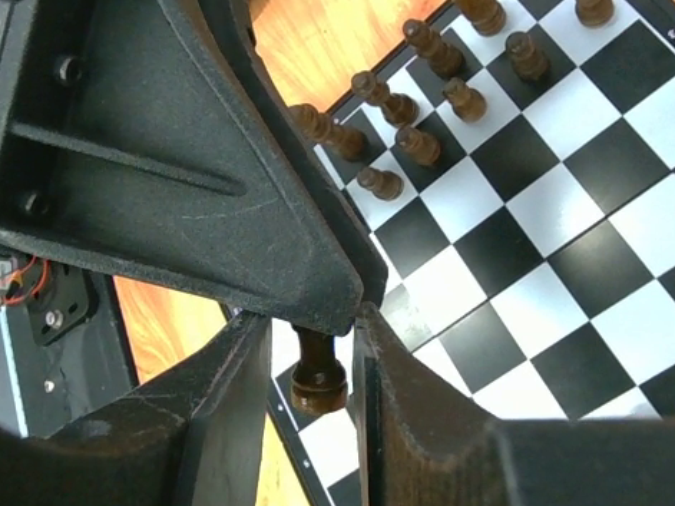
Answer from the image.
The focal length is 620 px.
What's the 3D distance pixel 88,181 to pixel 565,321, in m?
0.209 m
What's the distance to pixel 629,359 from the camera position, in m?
0.254 m
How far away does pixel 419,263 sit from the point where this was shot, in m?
0.309 m
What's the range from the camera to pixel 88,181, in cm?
13.6 cm
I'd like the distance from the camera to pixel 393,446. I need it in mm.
64 mm
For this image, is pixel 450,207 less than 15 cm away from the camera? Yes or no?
no
